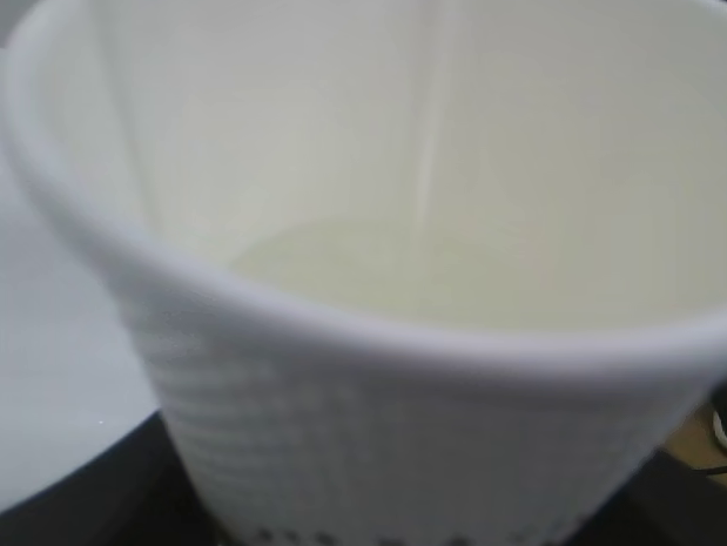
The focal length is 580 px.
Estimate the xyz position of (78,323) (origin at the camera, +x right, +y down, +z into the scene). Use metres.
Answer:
(-0.119, 0.021, 0.246)

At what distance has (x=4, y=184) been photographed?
0.315 meters

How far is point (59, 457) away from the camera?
0.652 feet

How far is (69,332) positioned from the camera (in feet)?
0.791

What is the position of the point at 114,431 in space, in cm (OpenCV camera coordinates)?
(-8.8, 5.6, 20.8)

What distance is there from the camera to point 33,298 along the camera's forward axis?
254 mm

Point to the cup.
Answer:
[381,425]

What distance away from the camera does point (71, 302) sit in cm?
25.5

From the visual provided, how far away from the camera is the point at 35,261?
272 mm

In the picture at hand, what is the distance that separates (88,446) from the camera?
0.203m

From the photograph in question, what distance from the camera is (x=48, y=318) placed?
0.246m
